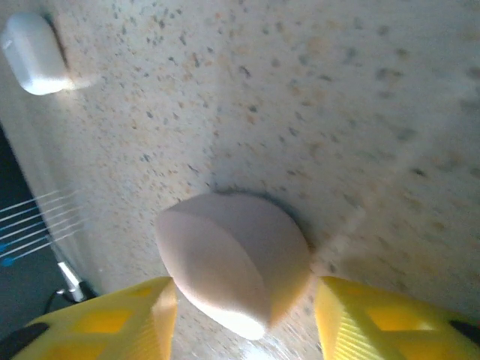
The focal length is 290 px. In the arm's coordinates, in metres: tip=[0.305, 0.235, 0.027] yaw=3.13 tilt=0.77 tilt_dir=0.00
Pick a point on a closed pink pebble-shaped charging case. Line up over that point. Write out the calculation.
Closed pink pebble-shaped charging case: pixel (233, 262)
Spot straight below the gripper: (245, 292)
Offset right in the picture ~ 0.002 m
Offset up in the picture ~ 0.018 m
Picture right, in the arm's axes = (cos(yaw), sin(yaw)) = (cos(3.13), sin(3.13)) = (-1.000, 0.012)
Picture up, in the arm's axes = (-sin(yaw), cos(yaw)) = (-0.012, -1.000)
Move = offset right * picture right + offset up * picture up = 0.002 * (-1.000, 0.012) + 0.018 * (-0.012, -1.000) = (-0.002, -0.018) m
New position = tip + move = (0.305, 0.235) + (-0.002, -0.018) = (0.303, 0.217) m
Length of the move = sqrt((-0.002)**2 + (-0.018)**2) = 0.018 m
Lined up before moving (within 0.02 m)? 0.018 < 0.02, so yes
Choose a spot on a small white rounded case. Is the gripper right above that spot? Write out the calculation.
Small white rounded case: pixel (34, 52)
Spot straight below the gripper: (245, 292)
Offset right in the picture ~ -0.167 m
Offset up in the picture ~ 0.066 m
Picture right, in the arm's axes = (cos(yaw), sin(yaw)) = (cos(3.13), sin(3.13)) = (-1.000, 0.012)
Picture up, in the arm's axes = (-sin(yaw), cos(yaw)) = (-0.012, -1.000)
Move = offset right * picture right + offset up * picture up = -0.167 * (-1.000, 0.012) + 0.066 * (-0.012, -1.000) = (0.166, -0.068) m
New position = tip + move = (0.305, 0.235) + (0.166, -0.068) = (0.471, 0.167) m
Length of the move = sqrt(0.166**2 + (-0.068)**2) = 0.179 m
Lined up (within 0.02 m)? 0.179 >= 0.02, so no
